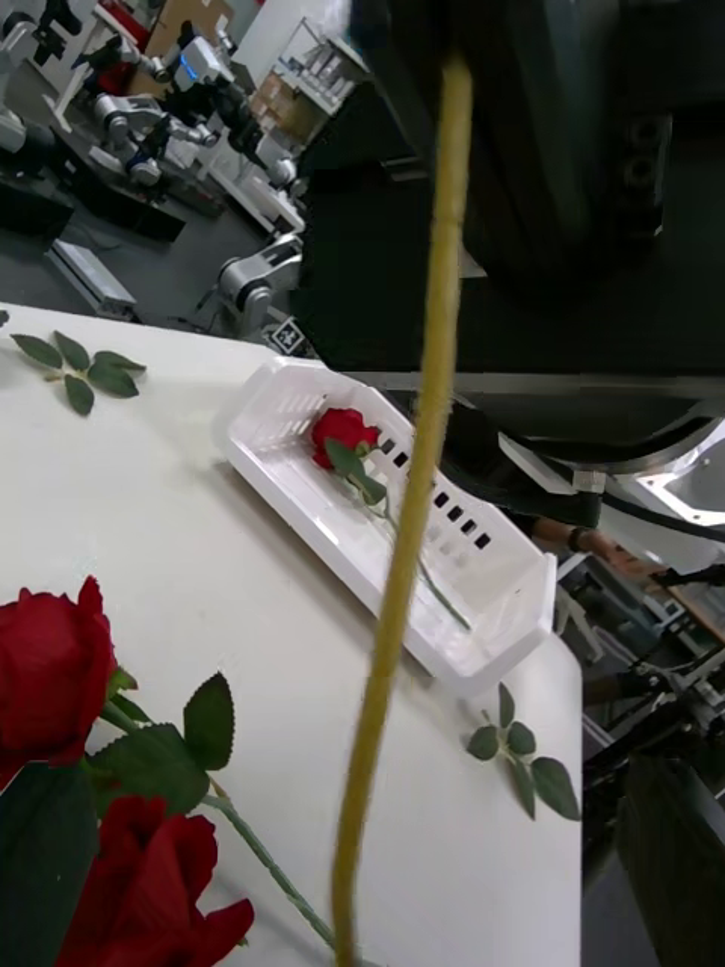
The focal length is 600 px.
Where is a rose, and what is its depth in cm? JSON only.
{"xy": [348, 428], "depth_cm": 73.0}
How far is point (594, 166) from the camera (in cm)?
8.8
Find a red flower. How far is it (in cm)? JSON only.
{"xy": [144, 887], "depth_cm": 19.8}
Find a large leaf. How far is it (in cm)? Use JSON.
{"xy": [210, 716], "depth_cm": 29.9}
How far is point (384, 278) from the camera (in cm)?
12.7
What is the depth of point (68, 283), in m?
2.450
